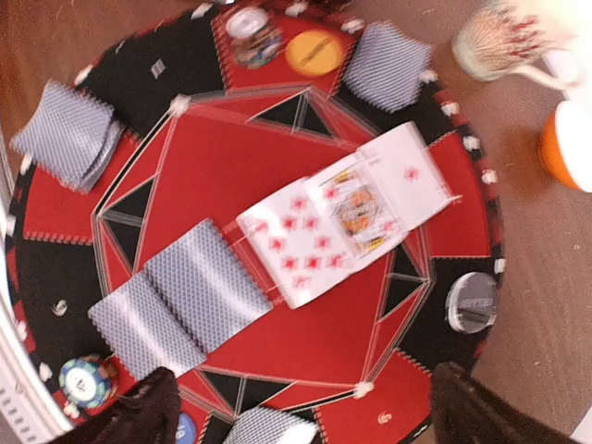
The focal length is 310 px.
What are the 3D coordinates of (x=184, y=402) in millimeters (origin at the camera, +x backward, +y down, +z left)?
(-215, 150, 95)

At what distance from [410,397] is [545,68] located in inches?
20.11

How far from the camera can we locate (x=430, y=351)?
261mm

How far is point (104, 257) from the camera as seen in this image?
0.216 meters

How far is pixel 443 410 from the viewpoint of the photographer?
0.081 meters

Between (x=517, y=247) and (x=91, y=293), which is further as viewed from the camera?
(x=517, y=247)

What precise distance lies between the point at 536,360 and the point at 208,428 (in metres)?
0.385

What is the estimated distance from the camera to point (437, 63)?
0.300m

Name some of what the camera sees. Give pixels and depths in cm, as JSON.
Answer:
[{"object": "orange disc", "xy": [313, 51], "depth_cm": 26.4}, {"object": "striped chip", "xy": [85, 382], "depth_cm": 17.7}]

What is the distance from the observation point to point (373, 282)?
25.6 centimetres

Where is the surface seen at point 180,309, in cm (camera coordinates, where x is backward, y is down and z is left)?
(-21.9, 6.8, 9.0)

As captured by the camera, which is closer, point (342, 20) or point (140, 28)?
point (140, 28)

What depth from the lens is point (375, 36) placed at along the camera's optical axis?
0.897 feet

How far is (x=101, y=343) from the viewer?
0.679ft

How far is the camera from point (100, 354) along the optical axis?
0.205m

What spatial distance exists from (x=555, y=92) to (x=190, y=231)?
54.2 cm

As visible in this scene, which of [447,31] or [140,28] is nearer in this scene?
[140,28]

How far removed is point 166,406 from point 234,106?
0.227 metres
